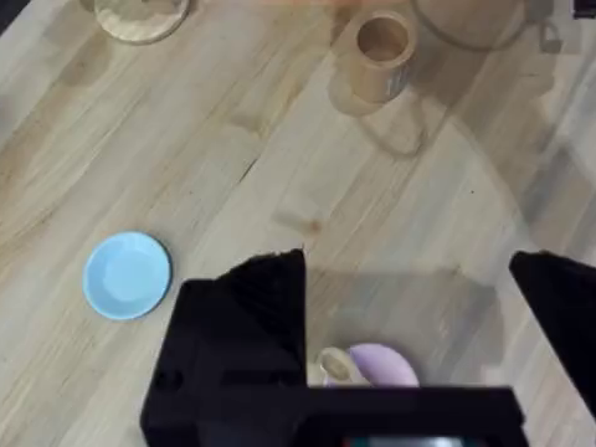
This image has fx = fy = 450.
**What's the depth to the pink plate at (384, 368)? Use inches.**
14.7 inches

**how far the spoon at (335, 365) from the pink plate at (384, 368)
Use inches.**
1.6 inches

**Order pixel (421, 355) and pixel (144, 150) by distance to the camera: which is closest?**
pixel (421, 355)

**how far away is pixel (427, 294) from the camera in this shot
Use inches.**
15.4 inches

